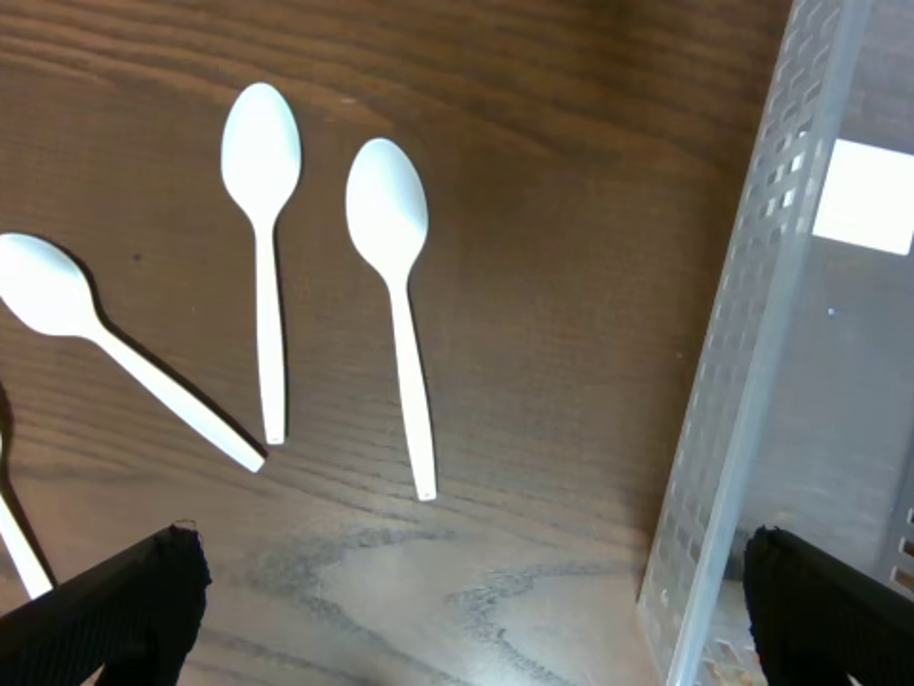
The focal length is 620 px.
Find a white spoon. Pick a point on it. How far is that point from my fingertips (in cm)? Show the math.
Where the fingertips would meet: pixel (462, 562), depth ≈ 9.5 cm
White spoon: pixel (261, 151), depth ≈ 28.5 cm
Forward = object depth − fingertip depth = 28.5 − 9.5 = 19.0 cm
Right of the fingertips ≈ -9.5 cm
Down from the fingertips ≈ -12.3 cm
Total distance = √(forward² + right² + down²) = √(19.0² + (-9.5)² + (-12.3)²) = 24.5 cm
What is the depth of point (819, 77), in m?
0.212
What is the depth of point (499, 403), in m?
0.288
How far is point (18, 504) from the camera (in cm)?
29.4
